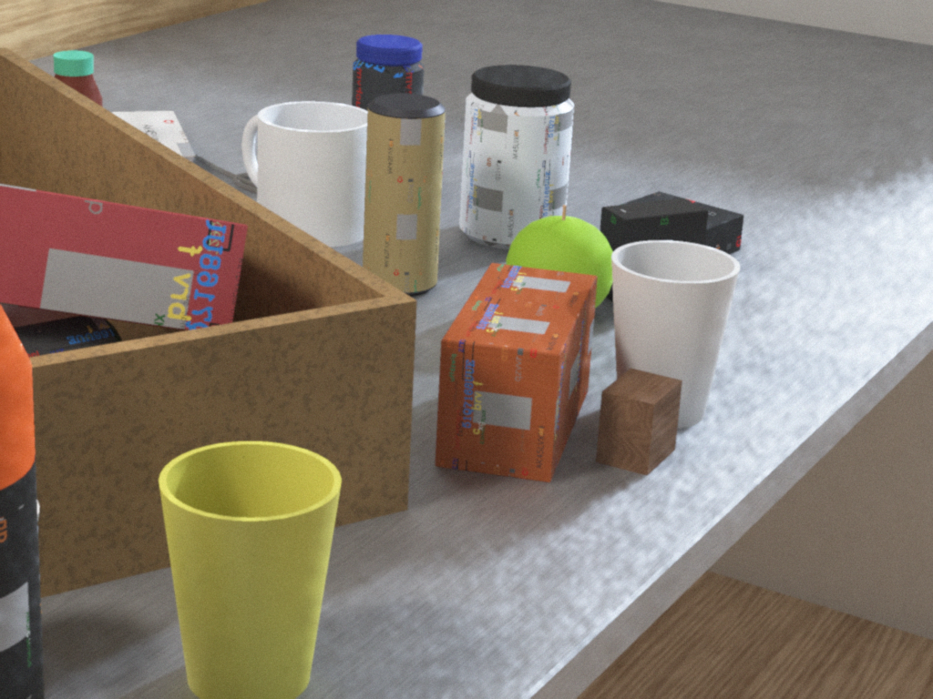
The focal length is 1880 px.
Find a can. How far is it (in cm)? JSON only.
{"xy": [404, 190], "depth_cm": 127.7}
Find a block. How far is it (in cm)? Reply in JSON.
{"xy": [639, 421], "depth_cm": 105.4}
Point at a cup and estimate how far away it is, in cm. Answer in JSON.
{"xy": [249, 563], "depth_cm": 78.3}
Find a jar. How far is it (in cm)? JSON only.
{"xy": [514, 151], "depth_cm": 138.3}
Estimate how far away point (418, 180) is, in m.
1.276
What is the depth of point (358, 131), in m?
1.381
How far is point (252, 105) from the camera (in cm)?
177.0
